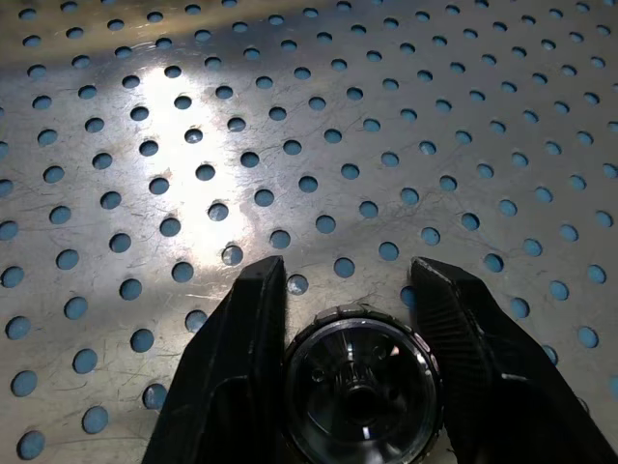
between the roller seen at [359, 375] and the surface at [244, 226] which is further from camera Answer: surface at [244, 226]
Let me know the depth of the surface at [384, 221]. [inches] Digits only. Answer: 5
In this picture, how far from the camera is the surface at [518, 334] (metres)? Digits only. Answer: 0.06
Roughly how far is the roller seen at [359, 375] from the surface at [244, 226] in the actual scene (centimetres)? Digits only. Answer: 5
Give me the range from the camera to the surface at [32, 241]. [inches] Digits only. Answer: 4
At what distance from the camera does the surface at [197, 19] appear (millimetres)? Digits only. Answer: 143
